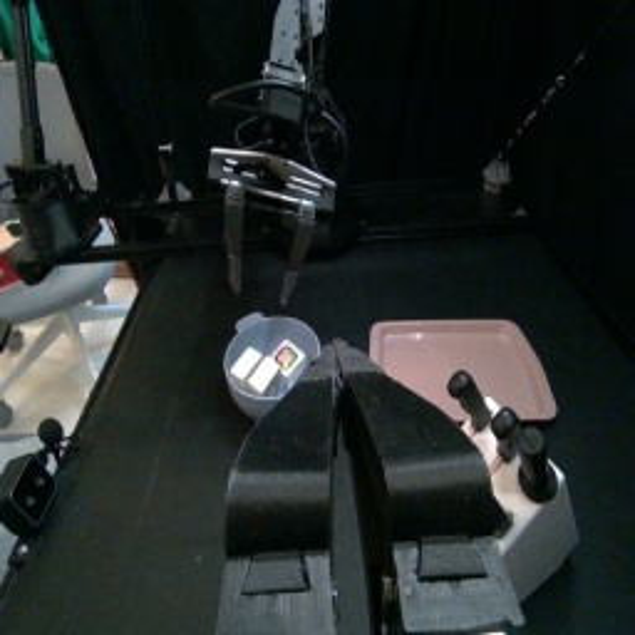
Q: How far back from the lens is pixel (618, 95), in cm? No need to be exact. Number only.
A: 55
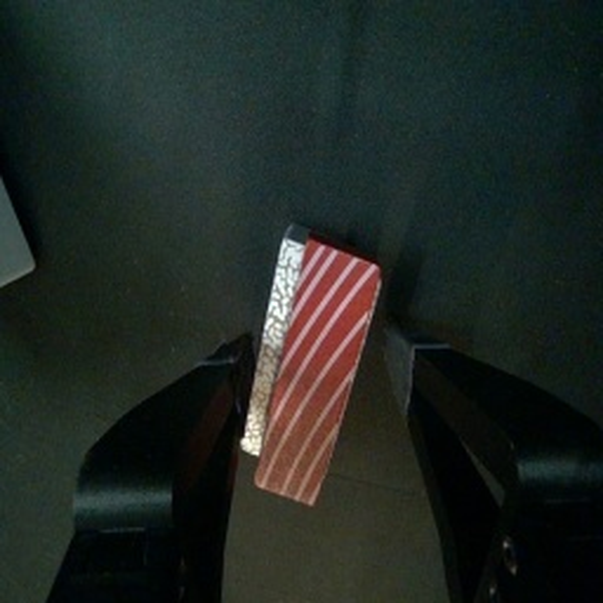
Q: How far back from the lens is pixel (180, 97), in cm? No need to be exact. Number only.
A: 14
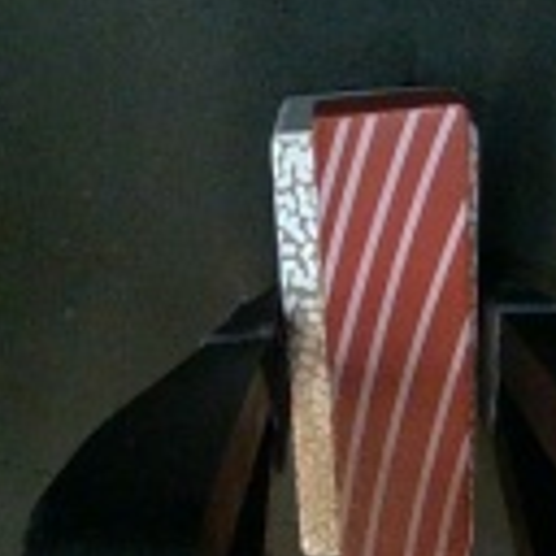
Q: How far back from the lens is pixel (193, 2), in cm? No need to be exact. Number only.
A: 14
